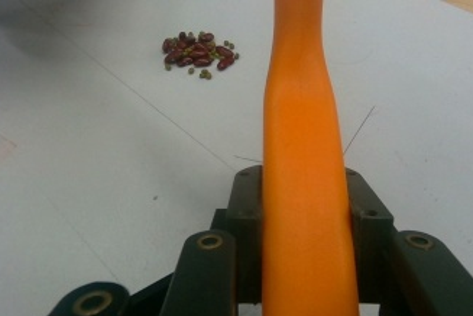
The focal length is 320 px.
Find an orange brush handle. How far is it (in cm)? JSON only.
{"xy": [311, 303], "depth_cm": 7.0}
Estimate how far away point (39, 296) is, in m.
0.162
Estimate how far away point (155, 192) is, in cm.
19.7
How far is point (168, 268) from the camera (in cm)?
17.2
